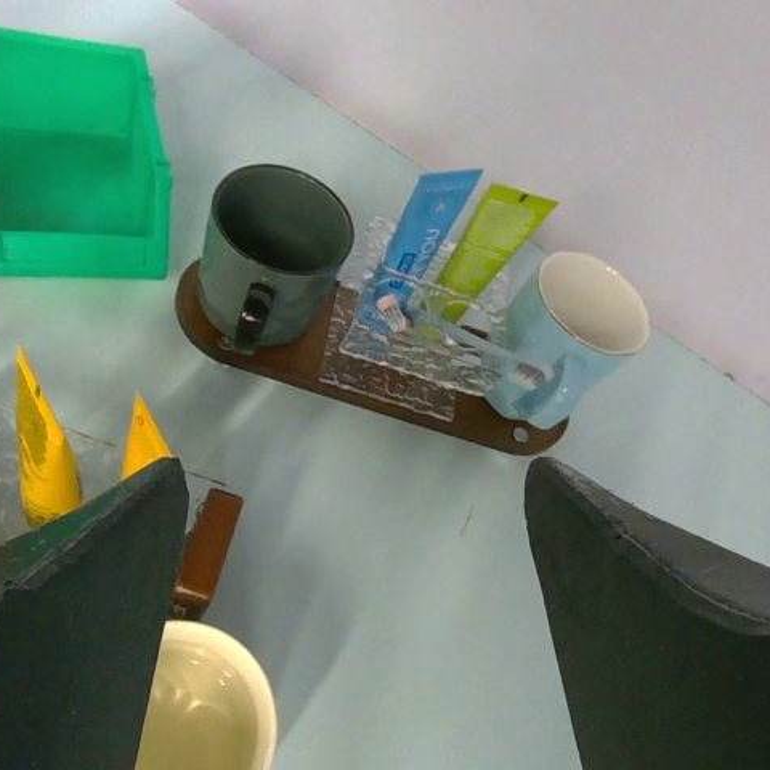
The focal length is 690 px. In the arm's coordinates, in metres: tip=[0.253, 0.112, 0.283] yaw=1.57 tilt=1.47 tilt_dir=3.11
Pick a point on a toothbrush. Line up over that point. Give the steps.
Toothbrush: pixel (531, 376)
Where the gripper would land: (229, 658)
Error right in the image ≈ 0.171 m
Error up in the image ≈ 0.178 m
Image right, in the arm's axes = (cos(yaw), sin(yaw)) = (cos(1.57), sin(1.57)) = (0.001, 1.000)
Image up, in the arm's axes = (-sin(yaw), cos(yaw)) = (-1.000, 0.001)
Move = error right * image right + error up * image up = 0.171 * (0.001, 1.000) + 0.178 * (-1.000, 0.001) = (-0.178, 0.171) m
Goal = tip + move = (0.253, 0.112) + (-0.178, 0.171) = (0.075, 0.283) m
Length of the move = sqrt((-0.178)^2 + 0.171^2) = 0.247 m
Lined up before the move (within 0.02 m)? 0.247 >= 0.02, so no
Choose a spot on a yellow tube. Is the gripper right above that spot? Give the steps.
Yellow tube: pixel (512, 212)
Where the gripper would land: (229, 658)
Error right in the image ≈ 0.133 m
Error up in the image ≈ 0.246 m
Image right, in the arm's axes = (cos(yaw), sin(yaw)) = (cos(1.57), sin(1.57)) = (0.001, 1.000)
Image up, in the arm's axes = (-sin(yaw), cos(yaw)) = (-1.000, 0.001)
Move = error right * image right + error up * image up = 0.133 * (0.001, 1.000) + 0.246 * (-1.000, 0.001) = (-0.246, 0.133) m
Goal = tip + move = (0.253, 0.112) + (-0.246, 0.133) = (0.007, 0.245) m
Length of the move = sqrt((-0.246)^2 + 0.133^2) = 0.280 m
Lined up (within 0.02 m)? 0.280 >= 0.02, so no
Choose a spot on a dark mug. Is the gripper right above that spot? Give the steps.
Dark mug: pixel (281, 228)
Where the gripper would land: (229, 658)
Error right in the image ≈ 0.009 m
Error up in the image ≈ 0.284 m
Image right, in the arm's axes = (cos(yaw), sin(yaw)) = (cos(1.57), sin(1.57)) = (0.001, 1.000)
Image up, in the arm's axes = (-sin(yaw), cos(yaw)) = (-1.000, 0.001)
Move = error right * image right + error up * image up = 0.009 * (0.001, 1.000) + 0.284 * (-1.000, 0.001) = (-0.284, 0.009) m
Goal = tip + move = (0.253, 0.112) + (-0.284, 0.009) = (-0.031, 0.121) m
Length of the move = sqrt((-0.284)^2 + 0.009^2) = 0.284 m
Lined up (within 0.02 m)? 0.284 >= 0.02, so no
